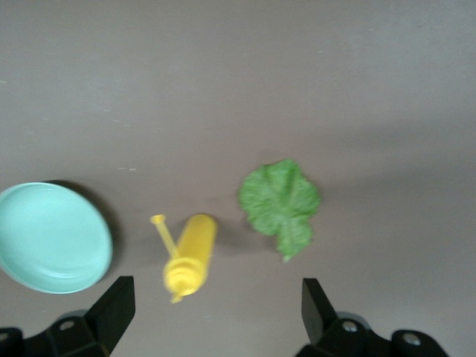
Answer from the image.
Query: Reading the picture like a line of English text, which of the lettuce leaf at [280, 201] or the yellow squeeze bottle at [186, 271] would you reach first?
Result: the yellow squeeze bottle
Query: In a y-up frame laid over the photo, is the y component of the offset vector from the lettuce leaf at [280, 201] toward the yellow squeeze bottle at [186, 271] negative or positive?
Result: negative
Query: If this photo were placed immediately to the right of another photo, would the mint-green plate at [55, 237] be closer to the join than to this photo's outer edge?
Result: yes
Query: Shifting the lettuce leaf at [280, 201] which way, left or right in the camera view, would widen the horizontal gap between it and the yellow squeeze bottle at [186, 271]?
Result: right
